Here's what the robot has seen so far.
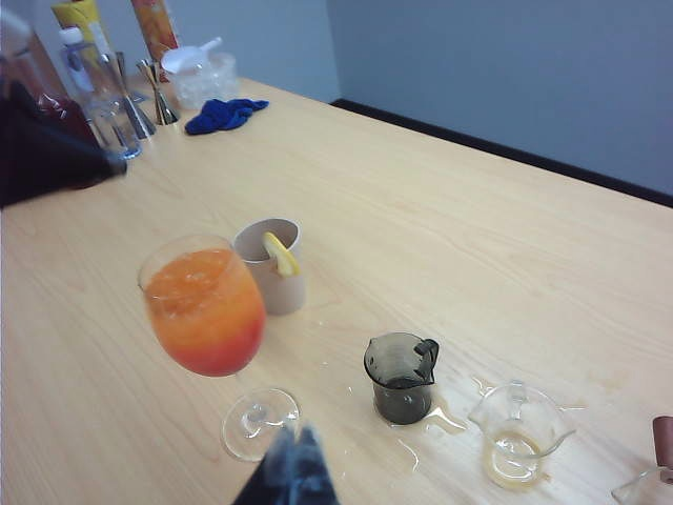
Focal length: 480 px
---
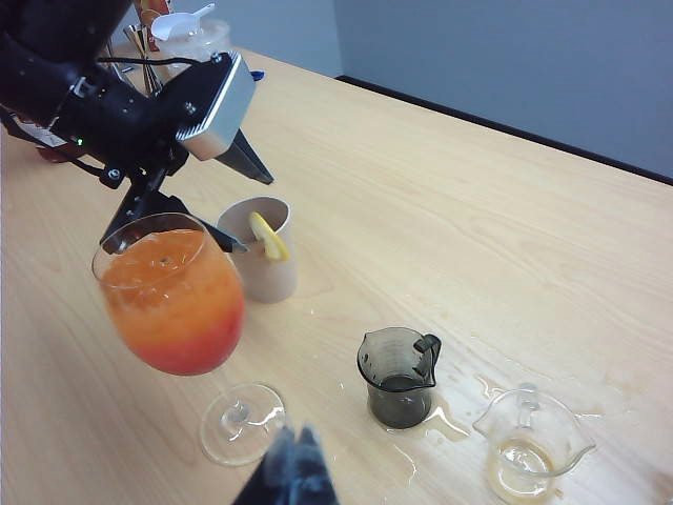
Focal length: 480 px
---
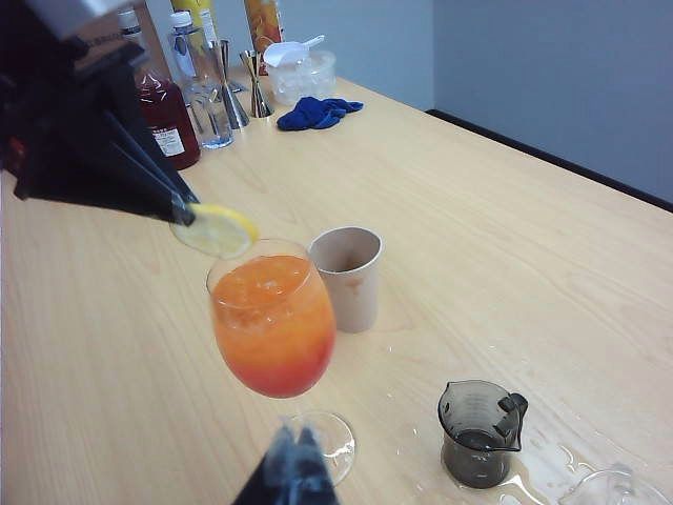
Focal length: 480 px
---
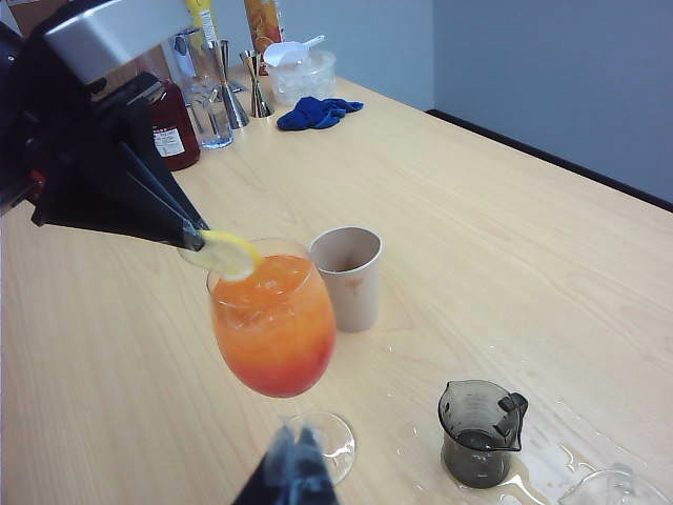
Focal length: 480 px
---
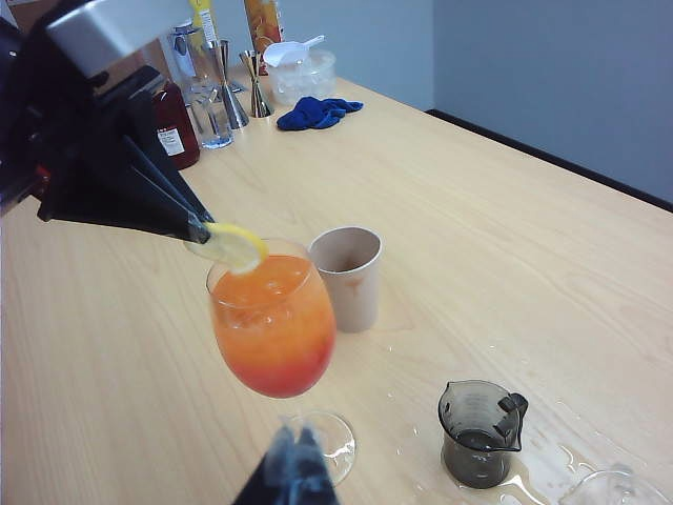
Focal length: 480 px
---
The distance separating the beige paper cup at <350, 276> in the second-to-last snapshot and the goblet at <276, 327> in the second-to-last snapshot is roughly 7.1 inches.
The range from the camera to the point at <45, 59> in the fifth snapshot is 8.8 inches.
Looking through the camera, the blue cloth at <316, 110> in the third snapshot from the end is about 37.9 inches away.
